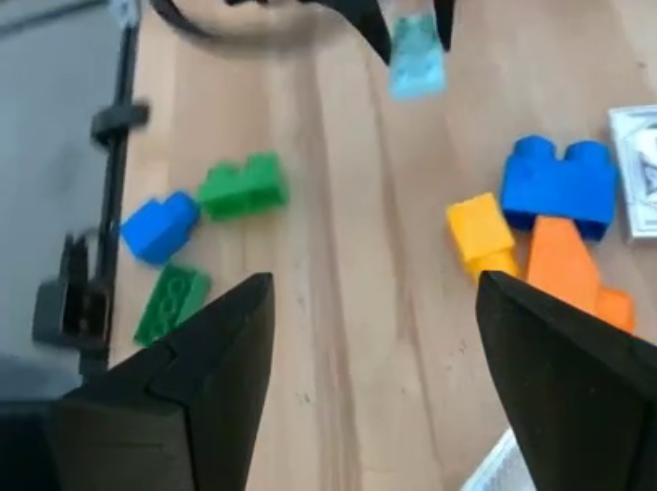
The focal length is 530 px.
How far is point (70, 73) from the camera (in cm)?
183.4
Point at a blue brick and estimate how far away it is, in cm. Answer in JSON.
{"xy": [565, 188], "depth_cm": 31.7}
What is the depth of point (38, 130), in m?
1.755
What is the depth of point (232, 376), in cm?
7.5
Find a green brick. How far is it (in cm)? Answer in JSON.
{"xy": [244, 192], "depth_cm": 38.3}
